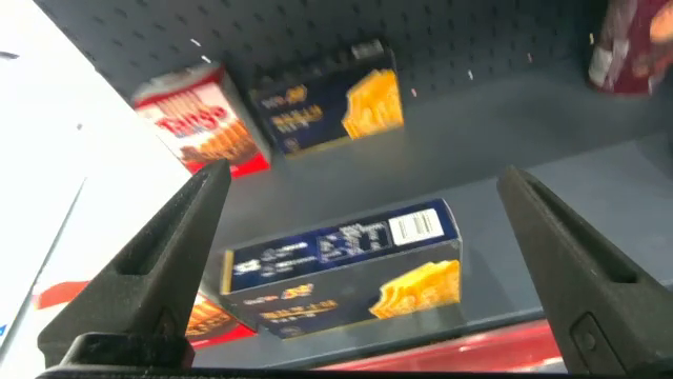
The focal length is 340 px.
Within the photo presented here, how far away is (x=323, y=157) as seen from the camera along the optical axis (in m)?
0.443

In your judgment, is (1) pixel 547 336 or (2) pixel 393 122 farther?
(2) pixel 393 122

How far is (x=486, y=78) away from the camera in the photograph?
44.7 centimetres

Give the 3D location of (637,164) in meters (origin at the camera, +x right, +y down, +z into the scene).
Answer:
(0.287, -0.029, 0.328)

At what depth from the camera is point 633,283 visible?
0.076 metres

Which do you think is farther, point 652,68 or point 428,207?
point 652,68

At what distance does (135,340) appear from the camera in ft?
0.216

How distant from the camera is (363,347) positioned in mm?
291

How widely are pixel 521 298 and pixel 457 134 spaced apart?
0.657 feet

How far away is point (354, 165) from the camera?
1.377ft

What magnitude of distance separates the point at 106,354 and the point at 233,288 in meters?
0.175

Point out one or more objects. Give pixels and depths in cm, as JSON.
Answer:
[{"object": "red box", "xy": [200, 121], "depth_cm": 37.9}, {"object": "navy box", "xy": [348, 268], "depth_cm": 22.4}]

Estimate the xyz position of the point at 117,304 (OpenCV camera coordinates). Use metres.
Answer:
(-0.044, 0.022, 0.071)

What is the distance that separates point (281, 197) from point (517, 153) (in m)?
0.266

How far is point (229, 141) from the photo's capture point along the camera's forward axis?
0.407m

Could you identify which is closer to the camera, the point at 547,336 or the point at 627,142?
the point at 547,336

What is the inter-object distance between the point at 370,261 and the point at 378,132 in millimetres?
258

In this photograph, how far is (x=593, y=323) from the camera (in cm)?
7.6
